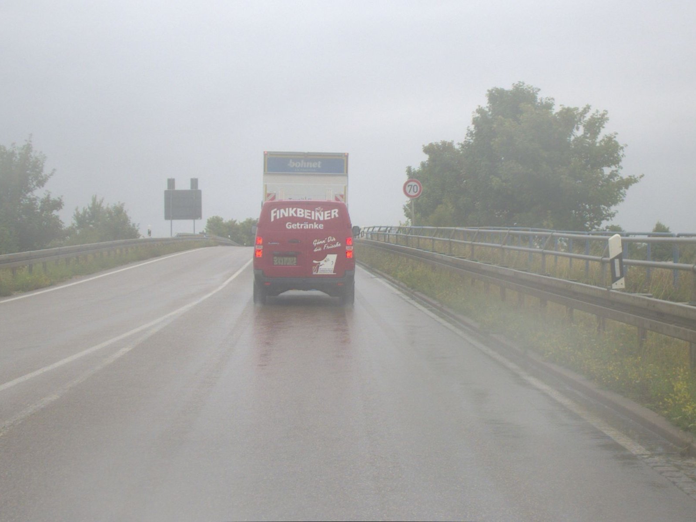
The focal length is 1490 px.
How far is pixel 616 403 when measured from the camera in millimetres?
12340

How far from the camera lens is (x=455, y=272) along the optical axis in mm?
33865

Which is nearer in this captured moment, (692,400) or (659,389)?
(692,400)

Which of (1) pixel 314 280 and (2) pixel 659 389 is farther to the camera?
(1) pixel 314 280

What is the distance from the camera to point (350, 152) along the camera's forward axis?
44.0 metres

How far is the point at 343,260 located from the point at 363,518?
18.4 metres

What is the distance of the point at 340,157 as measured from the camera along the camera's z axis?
4400cm

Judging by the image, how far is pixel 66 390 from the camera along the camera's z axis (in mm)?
13494

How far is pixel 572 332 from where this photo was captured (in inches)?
689

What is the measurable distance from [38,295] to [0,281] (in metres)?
1.61

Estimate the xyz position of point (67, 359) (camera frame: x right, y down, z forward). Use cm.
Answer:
(-305, 106, 1618)

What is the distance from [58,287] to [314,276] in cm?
871

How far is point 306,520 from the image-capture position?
302 inches

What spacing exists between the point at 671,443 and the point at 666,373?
110 inches

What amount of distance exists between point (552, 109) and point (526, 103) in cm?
119

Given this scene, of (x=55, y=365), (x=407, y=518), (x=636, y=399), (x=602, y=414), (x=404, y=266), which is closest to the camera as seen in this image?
(x=407, y=518)

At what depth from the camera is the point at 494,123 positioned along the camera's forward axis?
64.2 meters

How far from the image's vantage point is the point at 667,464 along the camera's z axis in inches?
372

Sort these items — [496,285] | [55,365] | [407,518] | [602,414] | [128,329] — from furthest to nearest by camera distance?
1. [496,285]
2. [128,329]
3. [55,365]
4. [602,414]
5. [407,518]

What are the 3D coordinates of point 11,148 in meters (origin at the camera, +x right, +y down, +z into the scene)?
(-13.11, -4.33, 58.07)

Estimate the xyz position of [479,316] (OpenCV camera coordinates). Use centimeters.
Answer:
(203, 86, 2307)

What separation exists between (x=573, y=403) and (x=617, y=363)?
6.76 ft

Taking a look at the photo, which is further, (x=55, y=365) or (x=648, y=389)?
(x=55, y=365)
